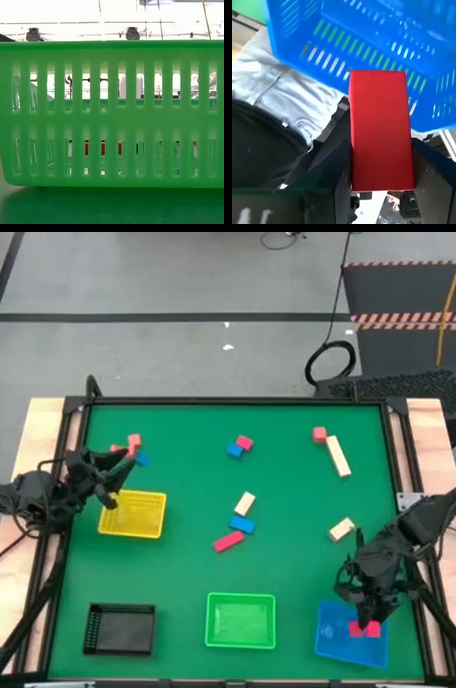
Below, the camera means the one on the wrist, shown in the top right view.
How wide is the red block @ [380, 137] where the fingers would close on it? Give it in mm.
28 mm

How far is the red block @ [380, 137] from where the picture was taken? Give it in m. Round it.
0.09 m

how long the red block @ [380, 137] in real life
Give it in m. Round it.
0.06 m

